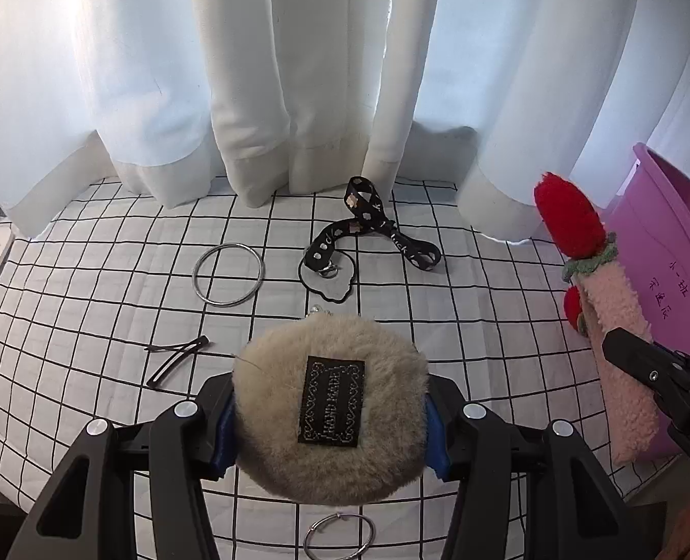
Looking through the camera, the round beige fur pompom at (330, 410) is about 7.5cm away.
The actual distance between the checked cloth at (484, 338) and the black strap at (342, 229) is close to 17.3cm.
Straight-line distance, the surface at (387, 405) to the round beige fur pompom at (330, 410): 1.5cm.
The distance from the camera to the surface at (107, 265) comes out to 26.7cm.
Of the checked cloth at (484, 338) and the surface at (160, 431), the camera is farther from the checked cloth at (484, 338).
The z-distance from the camera to the black strap at (342, 229) is 31.1cm.
The surface at (397, 247) is farther from the camera than the surface at (184, 48) by 11.6cm.
